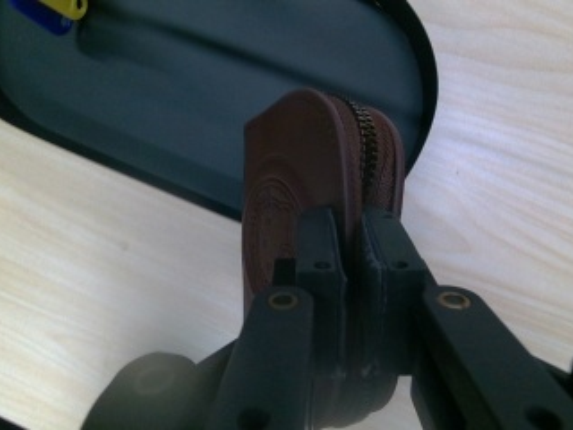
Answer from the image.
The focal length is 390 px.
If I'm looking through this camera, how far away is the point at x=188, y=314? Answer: 25.9 centimeters
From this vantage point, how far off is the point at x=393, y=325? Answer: 7.9 centimeters
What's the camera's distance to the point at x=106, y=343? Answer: 26.9 centimeters
